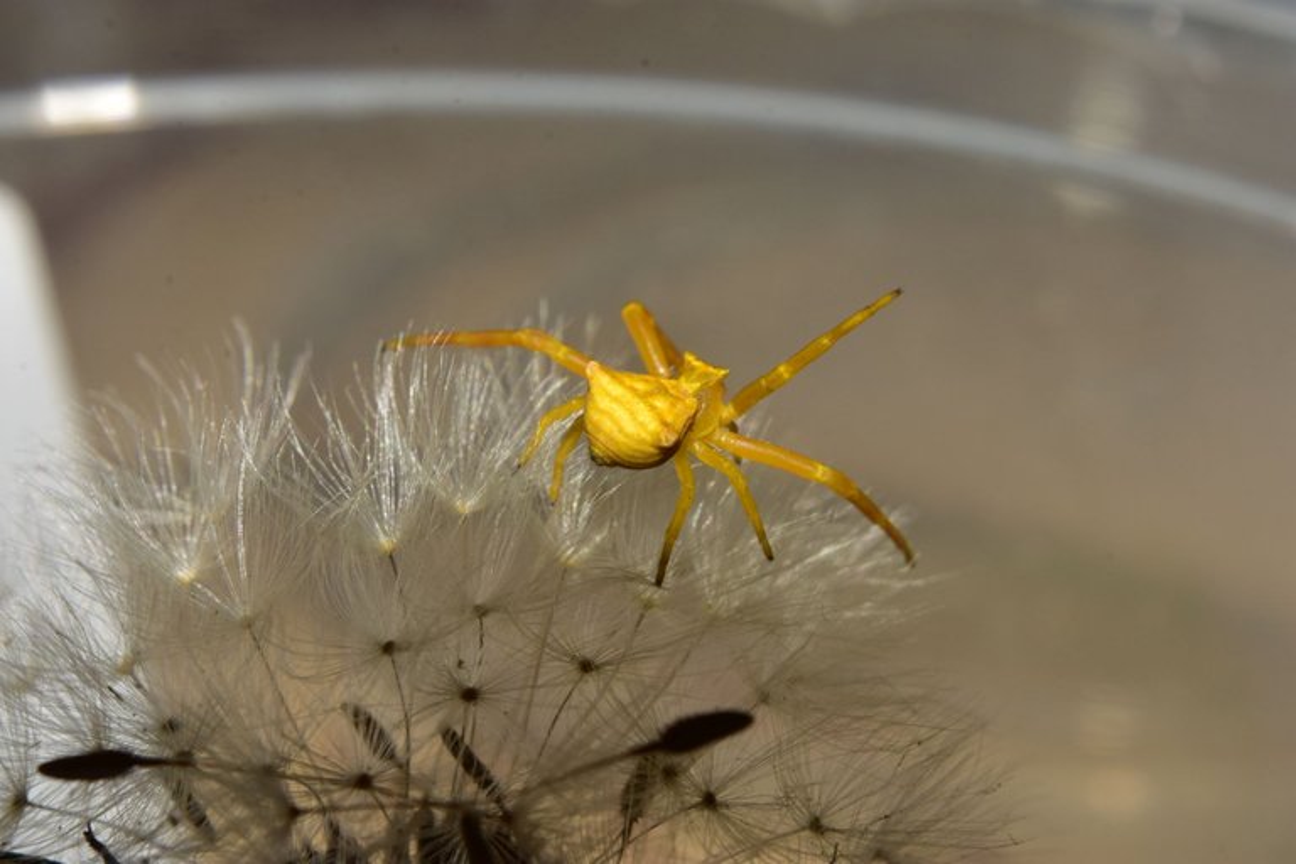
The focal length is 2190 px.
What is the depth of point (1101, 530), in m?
0.097
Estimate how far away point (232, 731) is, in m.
0.069
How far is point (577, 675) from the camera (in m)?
0.071
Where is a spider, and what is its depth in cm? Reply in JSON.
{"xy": [672, 415], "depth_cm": 7.6}
